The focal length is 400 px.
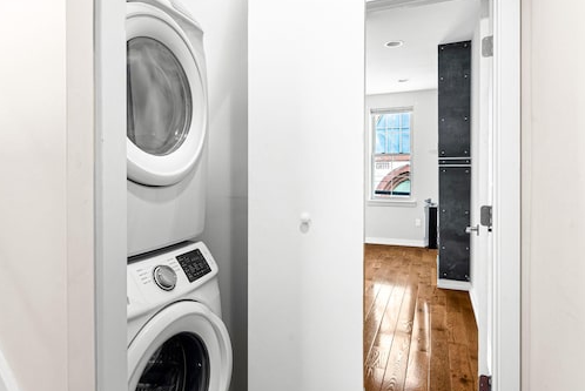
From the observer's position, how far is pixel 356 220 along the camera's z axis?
1496 mm

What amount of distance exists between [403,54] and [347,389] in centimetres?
412

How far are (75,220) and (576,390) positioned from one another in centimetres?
113

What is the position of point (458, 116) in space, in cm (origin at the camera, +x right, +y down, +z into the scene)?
(168, -80, 423)

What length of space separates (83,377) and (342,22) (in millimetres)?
1369

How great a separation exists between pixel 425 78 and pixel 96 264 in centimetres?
592

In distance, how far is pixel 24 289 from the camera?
71 centimetres

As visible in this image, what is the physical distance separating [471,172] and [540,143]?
2.91 metres

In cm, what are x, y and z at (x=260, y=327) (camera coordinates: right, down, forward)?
(-13, 53, 160)

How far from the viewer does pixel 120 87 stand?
0.76 m

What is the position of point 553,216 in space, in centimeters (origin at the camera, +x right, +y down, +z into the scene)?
(76, 6, 122)

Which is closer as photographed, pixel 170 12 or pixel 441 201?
pixel 170 12

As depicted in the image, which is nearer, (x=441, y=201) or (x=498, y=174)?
(x=498, y=174)

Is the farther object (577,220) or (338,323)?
(338,323)

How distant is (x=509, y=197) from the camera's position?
1.60 meters

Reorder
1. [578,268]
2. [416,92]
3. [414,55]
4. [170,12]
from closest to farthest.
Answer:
[578,268]
[170,12]
[414,55]
[416,92]

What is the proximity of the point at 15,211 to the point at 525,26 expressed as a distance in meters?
1.74

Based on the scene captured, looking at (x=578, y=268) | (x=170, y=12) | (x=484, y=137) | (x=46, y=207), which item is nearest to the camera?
(x=46, y=207)

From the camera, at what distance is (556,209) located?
47.2 inches

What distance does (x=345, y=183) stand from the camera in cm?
150

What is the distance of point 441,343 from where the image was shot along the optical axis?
9.60 feet

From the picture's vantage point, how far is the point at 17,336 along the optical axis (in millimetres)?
716

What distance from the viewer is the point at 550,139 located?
1260 millimetres
